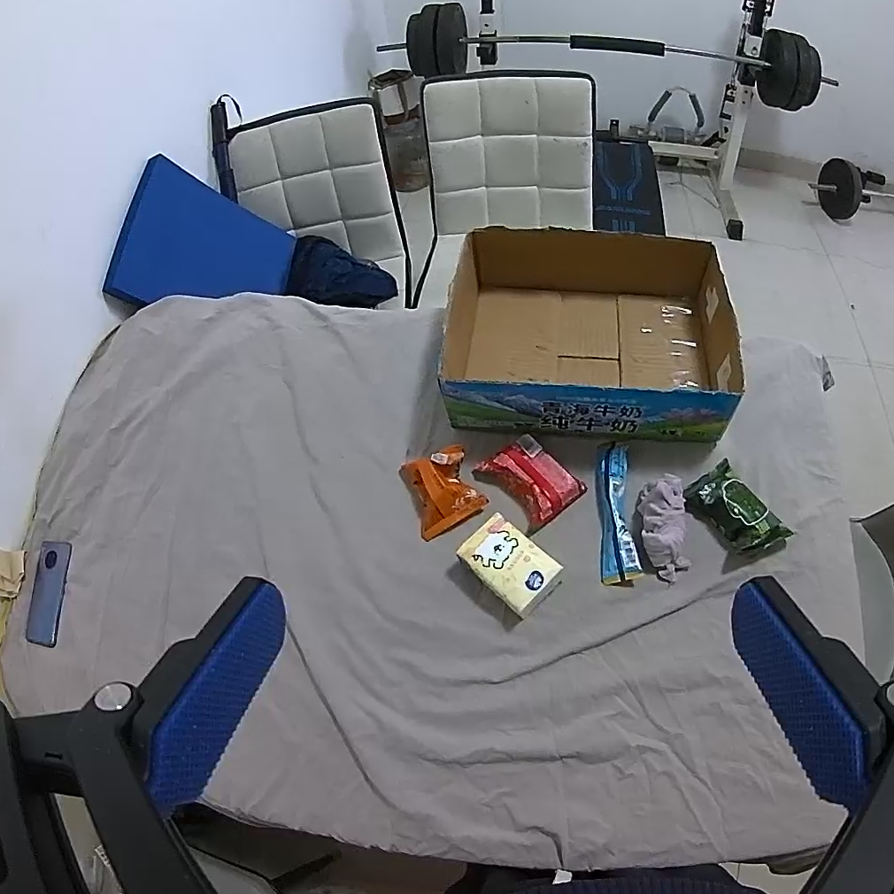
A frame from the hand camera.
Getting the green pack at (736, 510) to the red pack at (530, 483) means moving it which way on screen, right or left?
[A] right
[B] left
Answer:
[B] left
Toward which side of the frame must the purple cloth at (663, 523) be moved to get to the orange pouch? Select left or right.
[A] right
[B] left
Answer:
[B] left
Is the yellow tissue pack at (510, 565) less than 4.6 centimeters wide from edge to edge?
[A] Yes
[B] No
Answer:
[B] No
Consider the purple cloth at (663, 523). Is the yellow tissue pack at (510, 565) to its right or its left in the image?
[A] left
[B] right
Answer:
[A] left
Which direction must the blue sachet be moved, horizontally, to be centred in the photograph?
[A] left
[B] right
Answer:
[A] left
